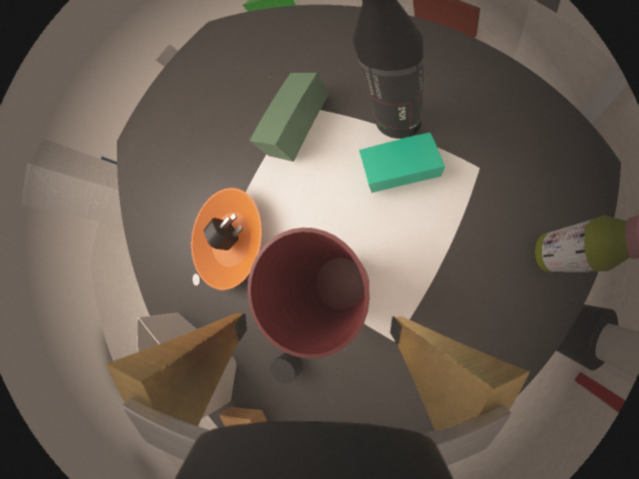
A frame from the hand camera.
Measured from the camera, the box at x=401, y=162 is 8 inches away.
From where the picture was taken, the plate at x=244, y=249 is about 11 inches away.
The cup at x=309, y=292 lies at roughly 9 inches from the camera.
